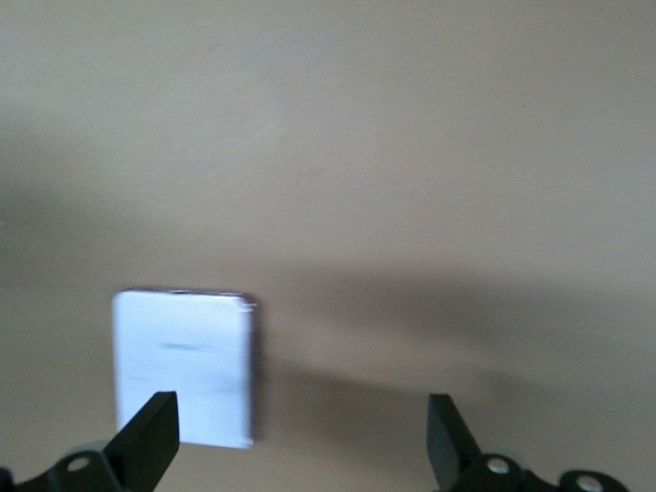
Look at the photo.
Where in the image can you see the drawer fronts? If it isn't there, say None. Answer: None
What is the depth value of pixel (563, 416)? Answer: 228 mm.
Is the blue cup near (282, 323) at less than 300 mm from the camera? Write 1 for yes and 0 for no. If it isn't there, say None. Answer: None
What's the distance to pixel (45, 85) from the camera position? Answer: 238 mm.
